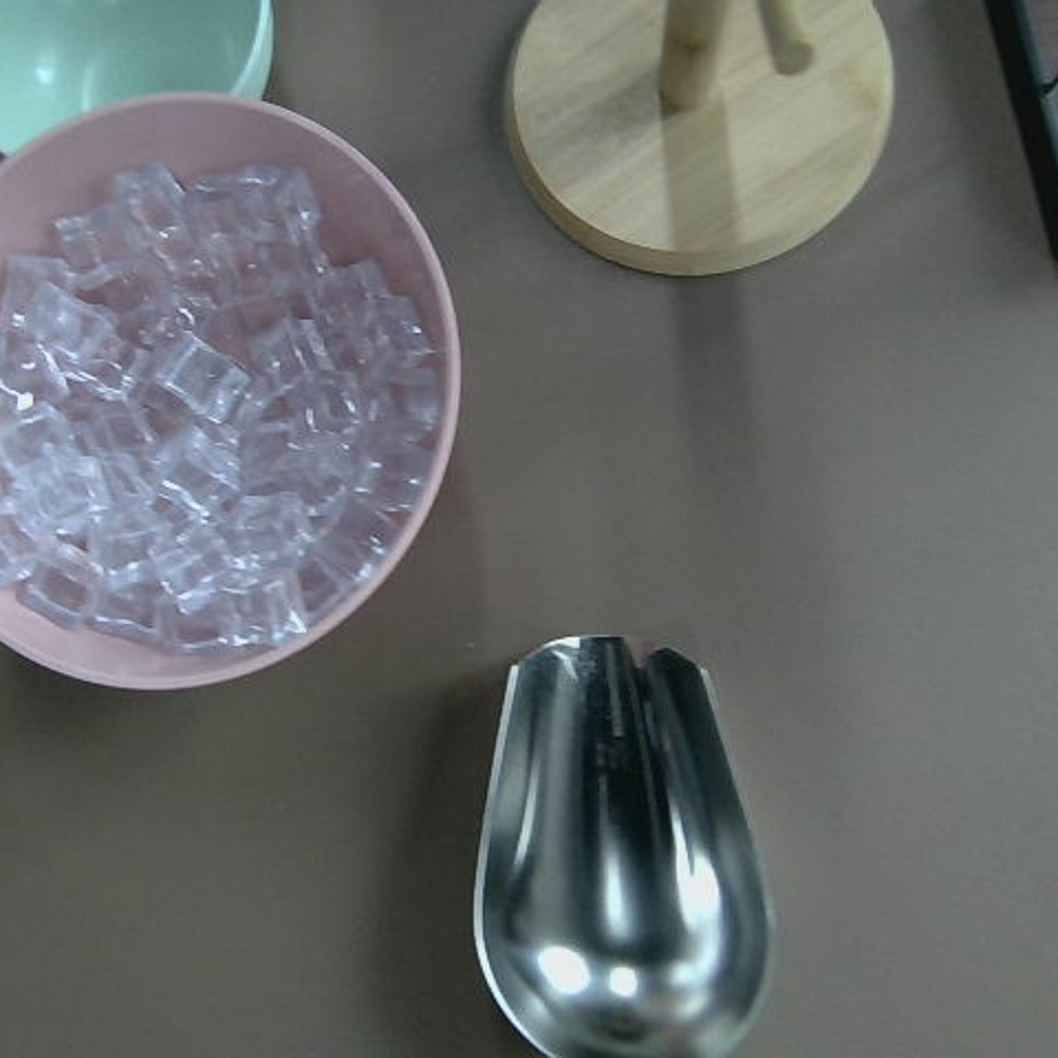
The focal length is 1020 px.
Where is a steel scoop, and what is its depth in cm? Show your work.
Location: (620, 909)
Opposite edges: (481, 847), (752, 847)
Apparent span = 752 − 481 = 271 px
Actual span ≈ 9.5 cm
Distance = focal length × actual span ÷ apparent span = 1020 × 9.5 ÷ 271 = 35.8 cm
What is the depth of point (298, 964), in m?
0.403
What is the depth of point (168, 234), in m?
0.387
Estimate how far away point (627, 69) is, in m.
0.420
